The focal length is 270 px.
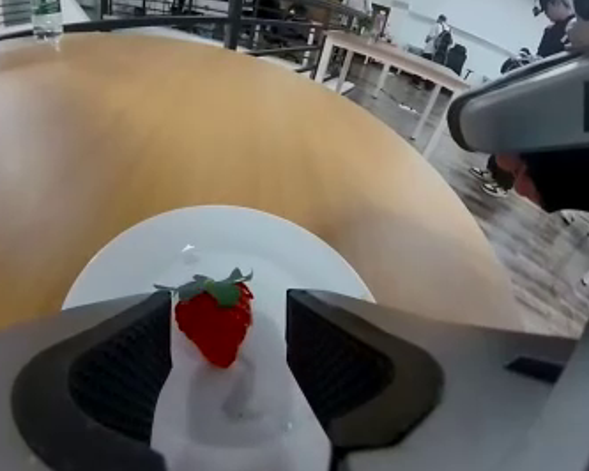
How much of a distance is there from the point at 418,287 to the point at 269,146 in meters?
0.171

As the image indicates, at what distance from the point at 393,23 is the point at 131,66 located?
6.348 meters

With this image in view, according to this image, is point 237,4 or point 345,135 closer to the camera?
point 345,135

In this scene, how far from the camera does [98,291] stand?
0.104 metres

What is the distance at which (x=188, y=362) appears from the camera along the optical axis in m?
0.098

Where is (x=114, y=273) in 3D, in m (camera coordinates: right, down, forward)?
(-0.084, 0.023, 0.112)

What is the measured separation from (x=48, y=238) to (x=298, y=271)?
14.2 cm

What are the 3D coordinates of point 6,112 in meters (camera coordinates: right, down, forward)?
(-0.290, -0.108, 0.152)

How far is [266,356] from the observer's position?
0.384ft

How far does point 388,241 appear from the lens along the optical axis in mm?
205

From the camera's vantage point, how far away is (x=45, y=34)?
271 millimetres

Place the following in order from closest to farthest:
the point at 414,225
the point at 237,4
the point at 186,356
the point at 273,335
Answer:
1. the point at 186,356
2. the point at 273,335
3. the point at 414,225
4. the point at 237,4

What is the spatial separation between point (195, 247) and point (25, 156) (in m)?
0.163

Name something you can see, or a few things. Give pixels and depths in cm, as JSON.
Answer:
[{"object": "strawberry", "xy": [214, 321], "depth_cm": 10.4}, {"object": "plate", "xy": [195, 243], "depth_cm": 14.0}]

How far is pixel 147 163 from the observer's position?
7.04 inches

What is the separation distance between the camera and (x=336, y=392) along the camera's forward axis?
8.0 centimetres

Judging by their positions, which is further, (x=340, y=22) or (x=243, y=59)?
(x=340, y=22)

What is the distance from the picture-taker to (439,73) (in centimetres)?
138.1
